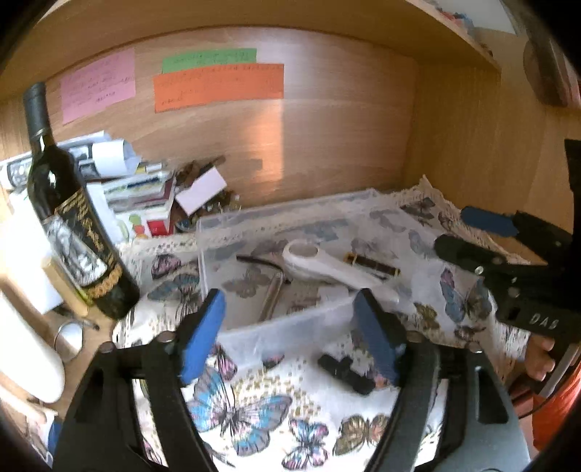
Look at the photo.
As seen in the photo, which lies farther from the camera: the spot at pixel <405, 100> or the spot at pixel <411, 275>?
the spot at pixel <405, 100>
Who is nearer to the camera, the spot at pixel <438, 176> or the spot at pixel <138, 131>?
the spot at pixel <138, 131>
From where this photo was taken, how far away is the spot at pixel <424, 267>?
28.6 cm
